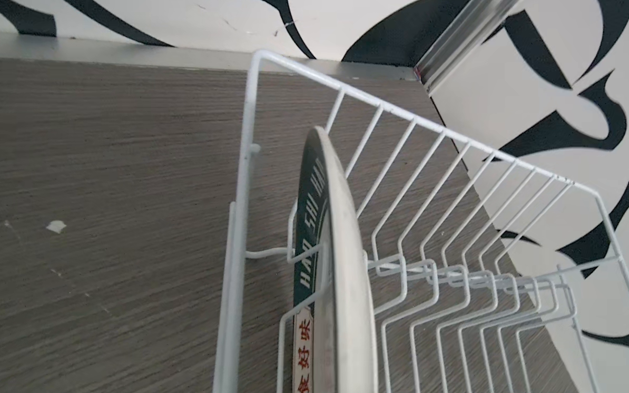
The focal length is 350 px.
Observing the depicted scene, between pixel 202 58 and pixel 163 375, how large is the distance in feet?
0.79

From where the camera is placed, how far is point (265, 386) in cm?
22.2

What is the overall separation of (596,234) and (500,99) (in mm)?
194

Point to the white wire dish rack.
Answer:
[237,277]

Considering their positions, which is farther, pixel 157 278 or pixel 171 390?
pixel 157 278

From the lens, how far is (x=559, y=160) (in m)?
0.39

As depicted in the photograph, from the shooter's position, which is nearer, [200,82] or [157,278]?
[157,278]

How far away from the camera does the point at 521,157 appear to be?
0.43 meters

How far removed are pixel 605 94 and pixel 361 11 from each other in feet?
0.90

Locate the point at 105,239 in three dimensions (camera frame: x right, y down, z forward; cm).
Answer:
(-11.9, 2.4, 22.5)

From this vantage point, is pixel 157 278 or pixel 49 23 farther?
pixel 49 23

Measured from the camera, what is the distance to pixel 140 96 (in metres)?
0.28

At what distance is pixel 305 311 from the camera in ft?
0.65

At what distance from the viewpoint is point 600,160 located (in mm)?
353

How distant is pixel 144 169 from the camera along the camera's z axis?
0.25 m

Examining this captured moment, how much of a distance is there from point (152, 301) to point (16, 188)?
91mm

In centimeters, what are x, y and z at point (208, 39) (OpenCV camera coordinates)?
(-9.1, -13.1, 34.2)

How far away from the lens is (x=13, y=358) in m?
0.19
